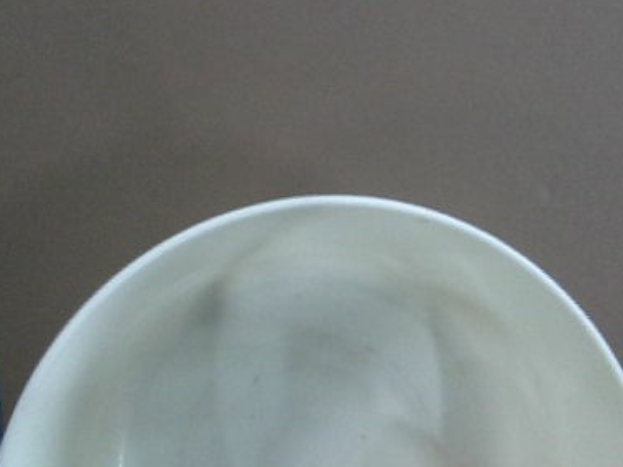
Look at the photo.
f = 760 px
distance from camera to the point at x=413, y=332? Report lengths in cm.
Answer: About 17.9 centimetres.
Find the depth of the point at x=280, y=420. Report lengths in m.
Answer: About 0.178 metres.
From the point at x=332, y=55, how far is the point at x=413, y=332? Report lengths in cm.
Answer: About 7.0 centimetres.
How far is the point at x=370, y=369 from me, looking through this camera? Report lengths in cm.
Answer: About 18.1 centimetres.
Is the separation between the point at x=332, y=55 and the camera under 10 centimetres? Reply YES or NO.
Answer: NO.
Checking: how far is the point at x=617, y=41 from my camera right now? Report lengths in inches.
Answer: About 7.7 inches.
